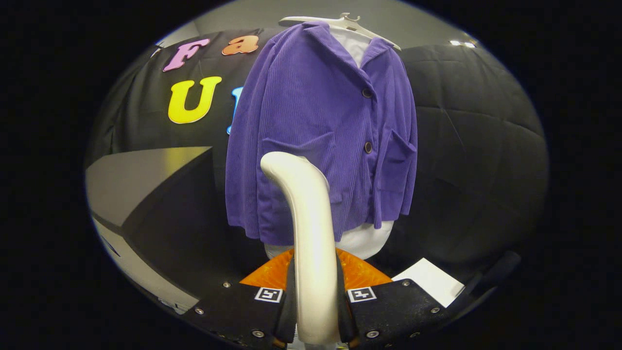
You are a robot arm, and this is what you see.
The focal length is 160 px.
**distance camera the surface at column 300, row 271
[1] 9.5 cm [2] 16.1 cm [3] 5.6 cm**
[1] 9.5 cm

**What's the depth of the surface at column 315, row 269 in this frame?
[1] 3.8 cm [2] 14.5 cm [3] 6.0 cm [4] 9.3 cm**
[4] 9.3 cm

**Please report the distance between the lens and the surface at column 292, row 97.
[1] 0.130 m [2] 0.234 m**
[2] 0.234 m

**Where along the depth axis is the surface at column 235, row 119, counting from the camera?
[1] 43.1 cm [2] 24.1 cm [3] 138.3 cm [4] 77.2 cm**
[2] 24.1 cm

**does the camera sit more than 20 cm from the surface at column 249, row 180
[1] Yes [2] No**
[1] Yes

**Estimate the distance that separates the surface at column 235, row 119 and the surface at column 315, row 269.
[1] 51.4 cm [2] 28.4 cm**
[2] 28.4 cm

